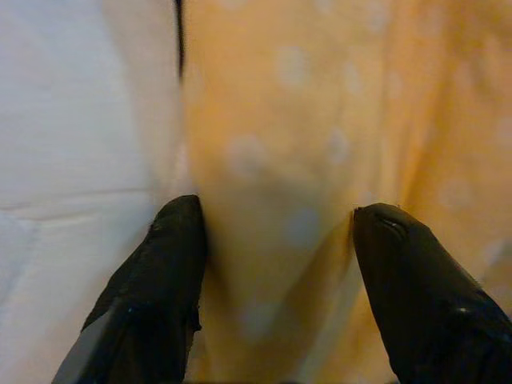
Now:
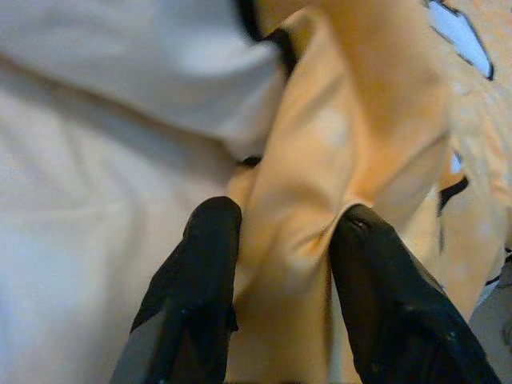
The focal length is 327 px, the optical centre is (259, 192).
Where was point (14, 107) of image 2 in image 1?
out of view
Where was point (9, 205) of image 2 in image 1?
out of view
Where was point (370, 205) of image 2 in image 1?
moved
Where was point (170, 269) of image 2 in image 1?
on the gripper
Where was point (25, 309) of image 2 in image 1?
out of view
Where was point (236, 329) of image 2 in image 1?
on the gripper
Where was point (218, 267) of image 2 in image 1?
on the gripper
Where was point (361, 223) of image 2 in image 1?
on the gripper
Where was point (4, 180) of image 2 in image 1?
out of view
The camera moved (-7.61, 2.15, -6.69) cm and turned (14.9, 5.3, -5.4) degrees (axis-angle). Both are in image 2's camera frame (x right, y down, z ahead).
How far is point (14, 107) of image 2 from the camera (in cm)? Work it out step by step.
Same point in image 1: out of view, so can't triangulate
Depth by eye ≈ 10.6 cm
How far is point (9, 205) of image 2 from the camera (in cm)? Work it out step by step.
Same point in image 1: out of view, so can't triangulate
Depth by eye ≈ 9.6 cm
